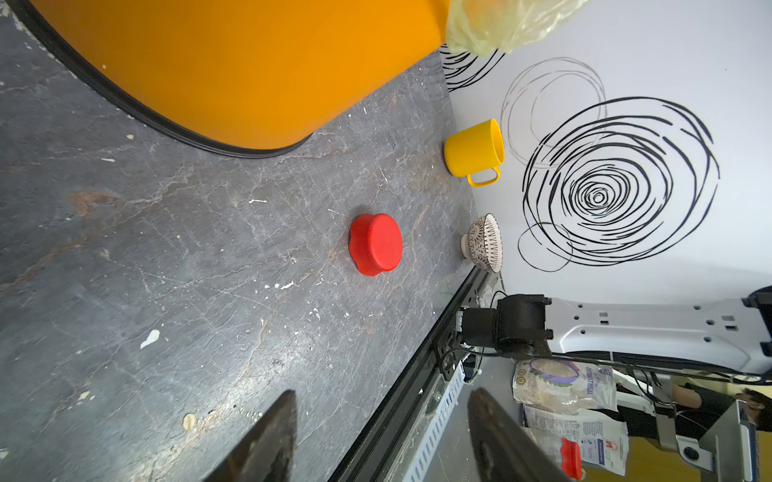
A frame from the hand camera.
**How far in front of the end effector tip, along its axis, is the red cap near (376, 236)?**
21.2 centimeters.

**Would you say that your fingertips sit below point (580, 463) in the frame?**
No.

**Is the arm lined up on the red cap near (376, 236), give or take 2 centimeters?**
No.

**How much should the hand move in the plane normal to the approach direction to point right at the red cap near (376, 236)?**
Left by 0.8 centimeters and down by 4.2 centimeters.

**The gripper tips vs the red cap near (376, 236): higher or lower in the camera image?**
Lower.

